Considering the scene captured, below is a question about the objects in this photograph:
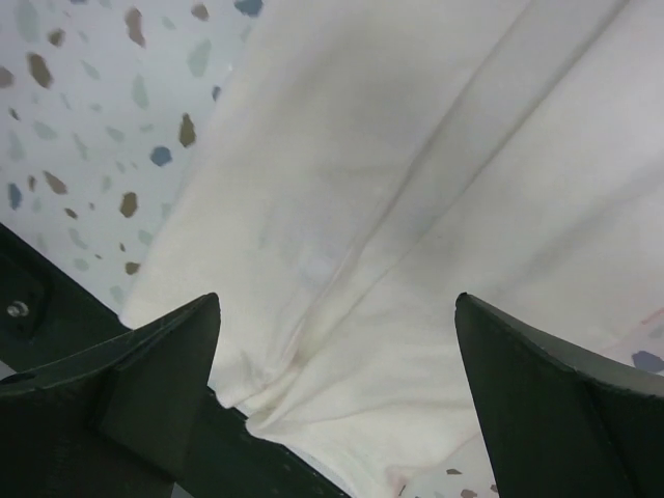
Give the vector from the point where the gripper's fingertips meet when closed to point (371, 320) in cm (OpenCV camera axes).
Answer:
(2.1, 2.2, 10.3)

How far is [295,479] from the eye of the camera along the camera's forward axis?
0.316 m

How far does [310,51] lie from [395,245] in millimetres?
112

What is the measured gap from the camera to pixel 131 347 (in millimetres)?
93

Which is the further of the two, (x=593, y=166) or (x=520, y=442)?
(x=593, y=166)

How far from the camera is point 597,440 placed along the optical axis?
0.067 m

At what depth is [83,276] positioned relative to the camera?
0.308m

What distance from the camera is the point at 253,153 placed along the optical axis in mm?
236

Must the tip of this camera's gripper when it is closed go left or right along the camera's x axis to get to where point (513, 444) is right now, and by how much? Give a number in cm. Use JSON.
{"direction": "right", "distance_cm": 4.4}

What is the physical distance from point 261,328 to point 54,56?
0.703ft

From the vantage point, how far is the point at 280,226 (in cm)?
24.7

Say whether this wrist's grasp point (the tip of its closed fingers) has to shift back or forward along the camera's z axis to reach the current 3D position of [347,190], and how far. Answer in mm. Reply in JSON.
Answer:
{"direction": "forward", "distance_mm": 79}

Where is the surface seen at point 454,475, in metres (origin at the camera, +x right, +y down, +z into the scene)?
(0.078, 0.151, 0.277)

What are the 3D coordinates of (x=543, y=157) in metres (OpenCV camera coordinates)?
(0.098, -0.047, 0.196)

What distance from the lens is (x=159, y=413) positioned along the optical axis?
3.92 inches

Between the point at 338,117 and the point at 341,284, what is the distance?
0.318 ft

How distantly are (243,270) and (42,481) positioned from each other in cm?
20.3

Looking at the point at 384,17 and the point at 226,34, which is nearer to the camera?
the point at 384,17

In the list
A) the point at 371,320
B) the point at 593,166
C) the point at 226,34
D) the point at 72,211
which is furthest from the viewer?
the point at 72,211

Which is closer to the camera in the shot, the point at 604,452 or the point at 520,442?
the point at 604,452

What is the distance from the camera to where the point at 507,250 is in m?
0.215

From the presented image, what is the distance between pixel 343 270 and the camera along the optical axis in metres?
0.246

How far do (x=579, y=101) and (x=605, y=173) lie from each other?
1.43 inches

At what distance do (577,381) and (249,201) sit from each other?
0.207 m

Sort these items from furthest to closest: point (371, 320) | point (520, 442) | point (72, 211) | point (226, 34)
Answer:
point (72, 211) > point (371, 320) > point (226, 34) > point (520, 442)

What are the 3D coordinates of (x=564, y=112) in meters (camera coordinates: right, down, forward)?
(0.104, -0.066, 0.187)

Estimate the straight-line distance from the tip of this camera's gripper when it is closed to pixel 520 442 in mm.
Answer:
74
